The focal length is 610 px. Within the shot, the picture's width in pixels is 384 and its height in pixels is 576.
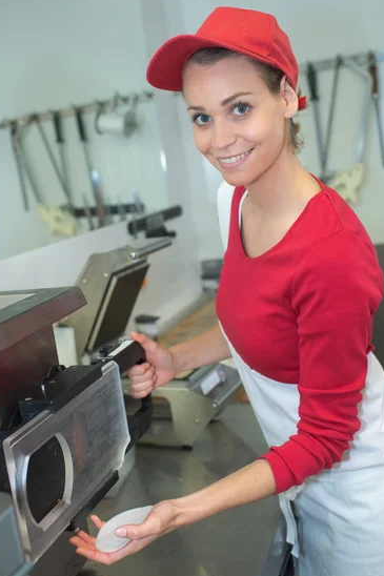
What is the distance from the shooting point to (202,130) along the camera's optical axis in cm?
78

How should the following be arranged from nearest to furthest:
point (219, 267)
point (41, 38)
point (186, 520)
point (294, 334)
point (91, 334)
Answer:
1. point (186, 520)
2. point (294, 334)
3. point (91, 334)
4. point (41, 38)
5. point (219, 267)

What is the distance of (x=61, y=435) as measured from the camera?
0.64m

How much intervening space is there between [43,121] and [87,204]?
0.93 feet

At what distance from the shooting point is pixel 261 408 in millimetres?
962

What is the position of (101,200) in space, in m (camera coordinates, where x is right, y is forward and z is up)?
(-0.28, 1.93, 0.28)

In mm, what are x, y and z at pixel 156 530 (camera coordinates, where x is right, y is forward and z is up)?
(-37, 634, -250)

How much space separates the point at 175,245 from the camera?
2.14 m

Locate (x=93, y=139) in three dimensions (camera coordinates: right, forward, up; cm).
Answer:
(-32, 196, 48)

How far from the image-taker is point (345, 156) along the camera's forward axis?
6.90 ft

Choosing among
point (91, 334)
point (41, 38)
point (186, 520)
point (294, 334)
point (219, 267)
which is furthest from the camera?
point (219, 267)

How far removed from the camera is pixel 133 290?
4.42 ft

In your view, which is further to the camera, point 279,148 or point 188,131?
point 188,131

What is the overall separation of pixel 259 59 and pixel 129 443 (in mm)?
503

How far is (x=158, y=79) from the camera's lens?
81cm

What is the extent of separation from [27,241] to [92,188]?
1.33ft

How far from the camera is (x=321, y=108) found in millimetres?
2105

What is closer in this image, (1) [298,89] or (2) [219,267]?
(1) [298,89]

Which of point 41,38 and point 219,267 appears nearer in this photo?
point 41,38

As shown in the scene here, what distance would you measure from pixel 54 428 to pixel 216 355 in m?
0.49

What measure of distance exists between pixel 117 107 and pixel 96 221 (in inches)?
15.7

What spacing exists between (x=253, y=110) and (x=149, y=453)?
713mm

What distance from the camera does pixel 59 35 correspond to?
187 centimetres
